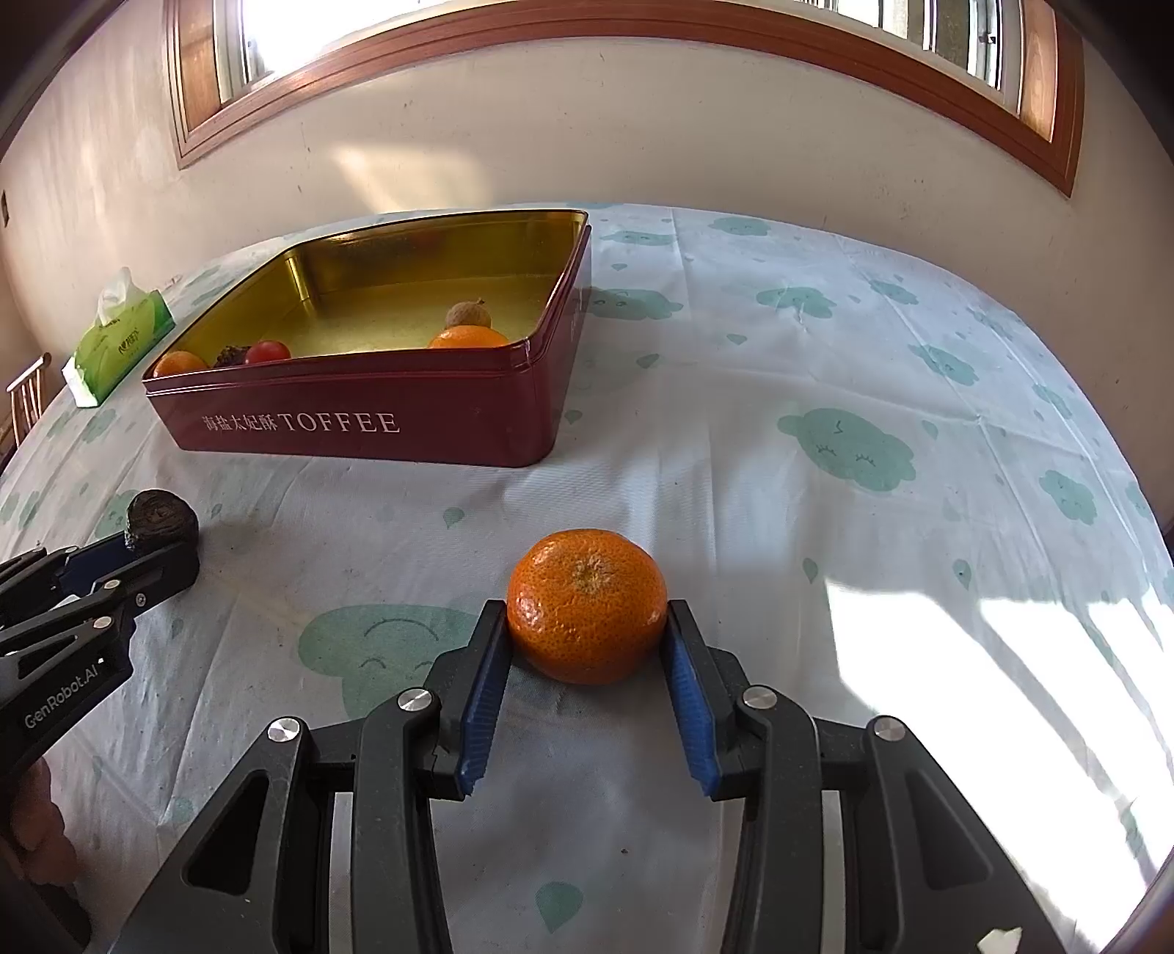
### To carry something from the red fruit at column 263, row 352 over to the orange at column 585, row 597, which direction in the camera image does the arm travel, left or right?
right

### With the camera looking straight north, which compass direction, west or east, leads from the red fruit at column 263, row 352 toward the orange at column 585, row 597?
east

